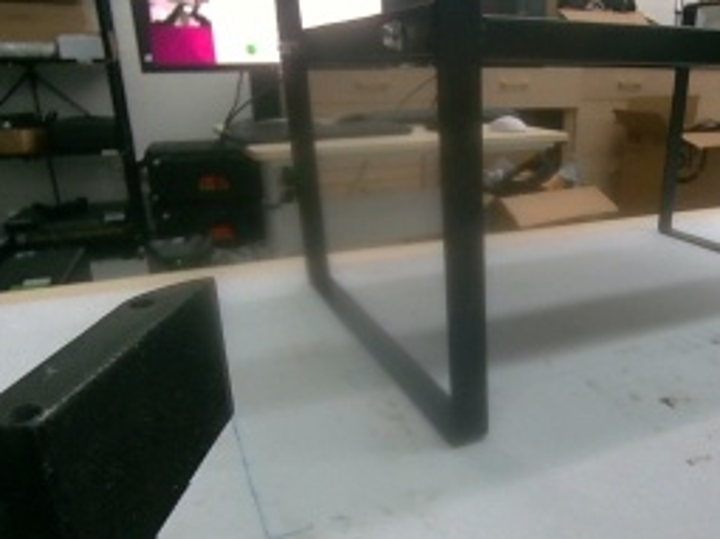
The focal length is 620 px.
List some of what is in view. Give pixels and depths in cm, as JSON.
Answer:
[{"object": "monitor", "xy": [221, 4], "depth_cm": 155.6}]

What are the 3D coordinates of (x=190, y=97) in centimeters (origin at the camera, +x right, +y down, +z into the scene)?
(-74.8, -77.6, 291.7)

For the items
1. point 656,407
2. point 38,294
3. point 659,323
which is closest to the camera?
point 656,407

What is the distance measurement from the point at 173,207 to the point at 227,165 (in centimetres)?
23.8

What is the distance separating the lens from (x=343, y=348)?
317 mm

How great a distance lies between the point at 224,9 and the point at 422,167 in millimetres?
1422

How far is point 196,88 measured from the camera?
291.0cm

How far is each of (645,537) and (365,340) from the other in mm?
172

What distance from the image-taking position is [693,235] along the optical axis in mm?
480

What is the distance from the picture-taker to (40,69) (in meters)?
2.87

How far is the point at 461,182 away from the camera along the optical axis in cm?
19.9

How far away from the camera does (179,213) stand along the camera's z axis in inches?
84.53

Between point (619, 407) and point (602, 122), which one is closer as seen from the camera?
point (619, 407)

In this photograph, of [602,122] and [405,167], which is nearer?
[405,167]

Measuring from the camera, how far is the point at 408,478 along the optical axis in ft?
0.70

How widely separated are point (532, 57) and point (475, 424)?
0.13m

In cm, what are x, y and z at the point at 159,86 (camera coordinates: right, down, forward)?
(-87.0, -81.1, 287.9)

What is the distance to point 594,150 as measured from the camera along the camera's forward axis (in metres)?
1.67
